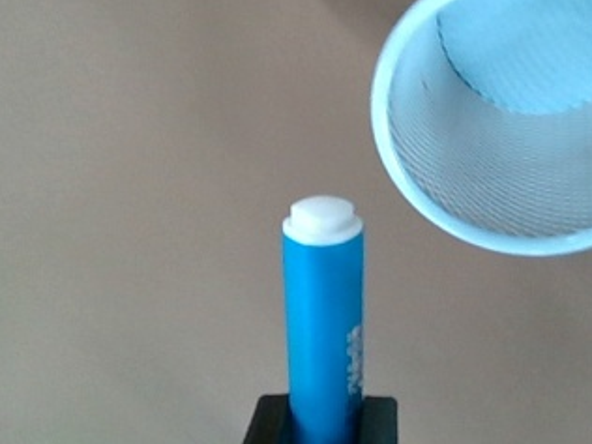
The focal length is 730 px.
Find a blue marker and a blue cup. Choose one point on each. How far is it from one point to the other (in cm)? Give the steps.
Blue marker: pixel (323, 345), depth ≈ 13.9 cm
Blue cup: pixel (540, 102), depth ≈ 29.0 cm
Difference in the image plane ≈ 9.8 cm
Depth difference = 29.0 − 13.9 = 15.1 cm
Straight-line distance = √(difference in the image plane² + depth difference²) = √(9.8² + 15.1²) = 18.0 cm
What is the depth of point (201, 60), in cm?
31.9
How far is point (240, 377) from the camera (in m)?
0.42
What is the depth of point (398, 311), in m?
0.37
